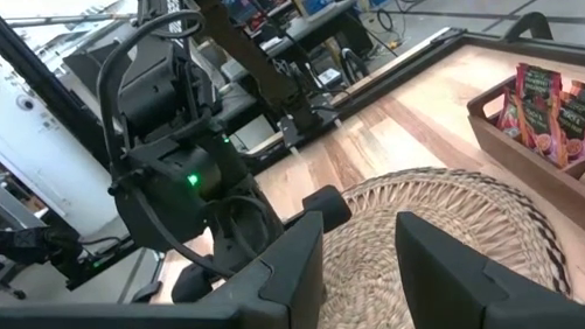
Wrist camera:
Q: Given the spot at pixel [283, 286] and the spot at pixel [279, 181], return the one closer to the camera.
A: I'd say the spot at pixel [283, 286].
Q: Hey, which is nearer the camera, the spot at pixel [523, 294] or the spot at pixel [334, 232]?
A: The spot at pixel [523, 294] is nearer the lens.
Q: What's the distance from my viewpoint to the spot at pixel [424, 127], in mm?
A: 569 mm from the camera.
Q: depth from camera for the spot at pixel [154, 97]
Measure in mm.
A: Estimated at 324 mm.
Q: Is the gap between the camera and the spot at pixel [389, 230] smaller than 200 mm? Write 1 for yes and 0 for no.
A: 0
